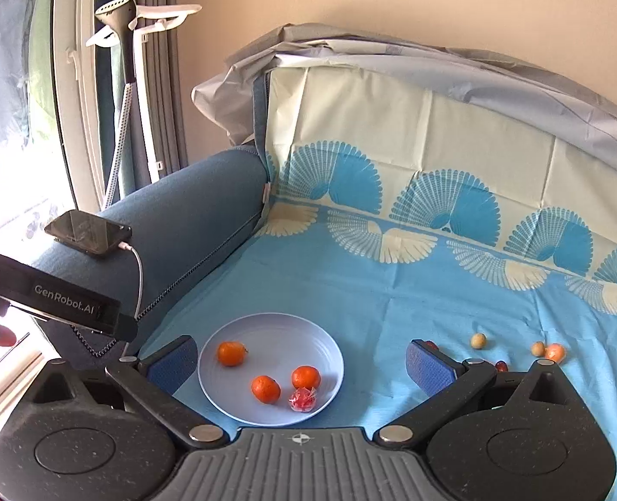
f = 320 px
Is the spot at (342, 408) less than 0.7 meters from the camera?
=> Yes
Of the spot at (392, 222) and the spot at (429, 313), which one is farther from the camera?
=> The spot at (392, 222)
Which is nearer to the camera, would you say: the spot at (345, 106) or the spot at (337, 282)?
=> The spot at (337, 282)
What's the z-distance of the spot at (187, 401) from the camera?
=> Approximately 0.355 meters
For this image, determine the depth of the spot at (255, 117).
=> Approximately 0.758 meters
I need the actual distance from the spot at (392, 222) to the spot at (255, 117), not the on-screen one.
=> Approximately 0.427 meters
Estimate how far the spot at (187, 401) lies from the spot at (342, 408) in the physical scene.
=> Approximately 0.196 meters
